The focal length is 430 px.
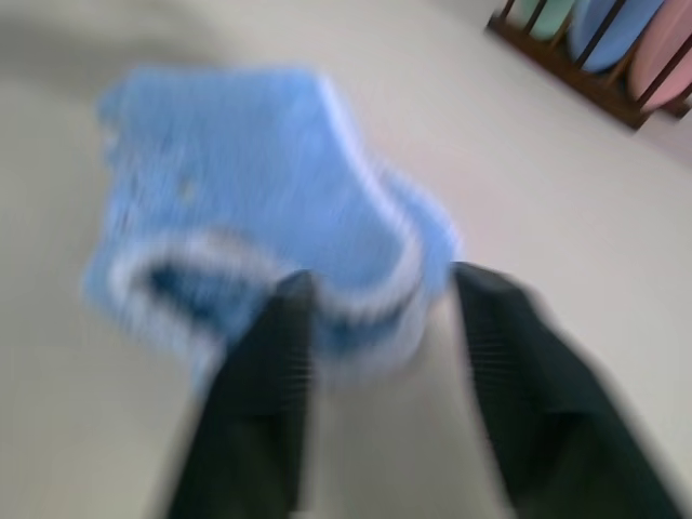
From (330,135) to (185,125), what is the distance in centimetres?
5.4

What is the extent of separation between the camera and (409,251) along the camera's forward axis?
131 mm

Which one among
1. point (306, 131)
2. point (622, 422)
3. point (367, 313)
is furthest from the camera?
point (306, 131)

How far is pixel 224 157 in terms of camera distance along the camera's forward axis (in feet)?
0.502

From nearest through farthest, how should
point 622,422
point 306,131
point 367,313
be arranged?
point 622,422 → point 367,313 → point 306,131

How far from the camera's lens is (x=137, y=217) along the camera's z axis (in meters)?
0.134

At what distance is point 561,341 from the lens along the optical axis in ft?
0.233

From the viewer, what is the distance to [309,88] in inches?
7.22

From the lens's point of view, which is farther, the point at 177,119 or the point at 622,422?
the point at 177,119

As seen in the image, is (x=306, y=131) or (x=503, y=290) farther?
(x=306, y=131)

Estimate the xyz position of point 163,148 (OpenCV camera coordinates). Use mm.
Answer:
(-62, -39, 150)

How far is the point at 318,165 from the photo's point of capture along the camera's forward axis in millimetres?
159

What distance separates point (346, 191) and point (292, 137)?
0.033 meters

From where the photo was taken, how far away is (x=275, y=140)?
162 millimetres

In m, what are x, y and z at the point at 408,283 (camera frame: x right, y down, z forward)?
(0.020, 0.007, 0.125)

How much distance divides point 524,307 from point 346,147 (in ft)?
0.357

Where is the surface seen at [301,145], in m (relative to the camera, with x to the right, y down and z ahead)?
(-0.015, -0.043, 0.163)

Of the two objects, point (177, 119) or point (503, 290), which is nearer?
point (503, 290)

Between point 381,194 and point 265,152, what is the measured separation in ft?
0.149

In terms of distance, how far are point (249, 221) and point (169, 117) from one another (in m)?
0.054

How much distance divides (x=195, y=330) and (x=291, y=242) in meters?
0.044

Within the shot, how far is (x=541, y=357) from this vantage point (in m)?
0.066

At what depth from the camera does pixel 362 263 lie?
13.1 centimetres
